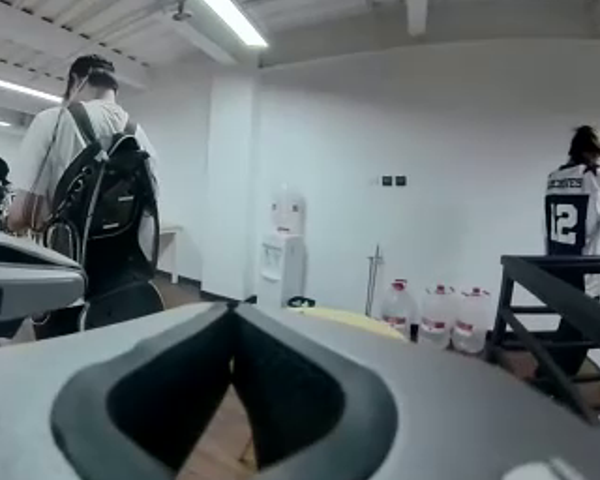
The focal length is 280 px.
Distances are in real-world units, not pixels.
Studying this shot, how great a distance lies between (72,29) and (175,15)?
1742 millimetres

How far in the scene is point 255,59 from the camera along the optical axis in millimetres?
2421

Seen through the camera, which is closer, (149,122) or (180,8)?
(180,8)

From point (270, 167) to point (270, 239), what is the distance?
0.73 meters

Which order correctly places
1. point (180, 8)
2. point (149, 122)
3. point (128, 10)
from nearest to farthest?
1. point (180, 8)
2. point (128, 10)
3. point (149, 122)

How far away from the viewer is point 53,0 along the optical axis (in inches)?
50.18

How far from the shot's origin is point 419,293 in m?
2.53

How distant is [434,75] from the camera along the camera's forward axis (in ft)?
7.11

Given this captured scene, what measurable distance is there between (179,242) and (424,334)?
8.789 feet

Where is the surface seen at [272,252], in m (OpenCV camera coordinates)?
(-0.238, 0.112, 2.551)

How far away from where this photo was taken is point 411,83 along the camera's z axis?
2235 millimetres

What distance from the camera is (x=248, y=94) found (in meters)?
2.48

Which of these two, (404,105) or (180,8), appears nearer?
(180,8)

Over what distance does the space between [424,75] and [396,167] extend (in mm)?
850

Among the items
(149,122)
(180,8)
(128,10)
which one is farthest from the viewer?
(149,122)

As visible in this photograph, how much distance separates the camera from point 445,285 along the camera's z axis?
2446mm

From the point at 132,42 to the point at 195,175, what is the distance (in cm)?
175.1

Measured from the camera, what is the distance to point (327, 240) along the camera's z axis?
271.7 centimetres

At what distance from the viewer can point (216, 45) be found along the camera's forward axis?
81.76 inches

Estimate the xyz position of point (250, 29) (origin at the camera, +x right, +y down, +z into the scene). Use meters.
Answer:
(-0.275, -1.397, 1.524)

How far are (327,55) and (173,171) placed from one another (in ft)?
7.13

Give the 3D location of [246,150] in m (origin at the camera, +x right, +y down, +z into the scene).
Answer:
(-0.496, -0.847, 2.571)

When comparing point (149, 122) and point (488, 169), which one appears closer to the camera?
point (488, 169)
